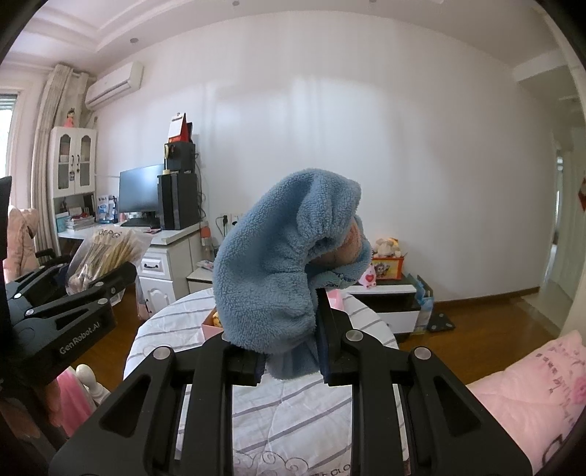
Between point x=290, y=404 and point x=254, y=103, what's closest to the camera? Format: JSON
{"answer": "point x=290, y=404"}
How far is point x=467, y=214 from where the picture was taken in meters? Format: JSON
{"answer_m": 1.6}
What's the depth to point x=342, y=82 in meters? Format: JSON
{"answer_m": 1.6}
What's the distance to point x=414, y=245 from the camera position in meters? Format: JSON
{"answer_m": 1.8}
